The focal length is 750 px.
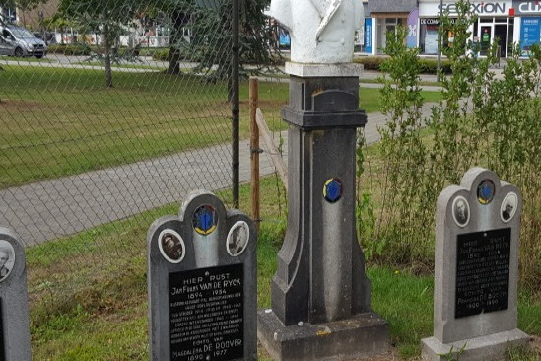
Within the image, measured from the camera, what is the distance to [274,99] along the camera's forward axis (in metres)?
21.2

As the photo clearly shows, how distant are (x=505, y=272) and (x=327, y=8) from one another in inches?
87.3

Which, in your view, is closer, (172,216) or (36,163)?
(172,216)

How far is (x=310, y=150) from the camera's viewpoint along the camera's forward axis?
16.7 feet

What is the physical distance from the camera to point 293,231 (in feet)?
17.6

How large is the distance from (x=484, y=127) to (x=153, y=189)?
5.20 meters

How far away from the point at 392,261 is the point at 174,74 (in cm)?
417

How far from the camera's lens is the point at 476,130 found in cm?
689

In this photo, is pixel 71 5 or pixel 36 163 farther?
pixel 36 163

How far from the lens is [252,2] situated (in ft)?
70.4

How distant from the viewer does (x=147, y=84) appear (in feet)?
31.5

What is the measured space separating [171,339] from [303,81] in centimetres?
187

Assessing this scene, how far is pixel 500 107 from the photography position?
20.7ft

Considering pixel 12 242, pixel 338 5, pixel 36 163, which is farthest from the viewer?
pixel 36 163

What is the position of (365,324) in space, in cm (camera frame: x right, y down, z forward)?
(67, 101, 525)

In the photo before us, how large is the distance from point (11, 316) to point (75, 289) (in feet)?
7.45

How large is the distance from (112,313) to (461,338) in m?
2.76

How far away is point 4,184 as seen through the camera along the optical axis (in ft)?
33.7

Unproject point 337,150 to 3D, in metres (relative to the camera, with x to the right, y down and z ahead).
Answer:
(0.46, -0.21, 5.16)

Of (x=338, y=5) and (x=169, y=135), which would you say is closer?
(x=338, y=5)

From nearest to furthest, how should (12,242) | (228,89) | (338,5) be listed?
(12,242) < (338,5) < (228,89)

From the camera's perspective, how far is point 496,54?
6.53 metres

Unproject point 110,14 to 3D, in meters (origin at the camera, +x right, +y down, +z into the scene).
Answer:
(-1.56, -1.63, 7.60)
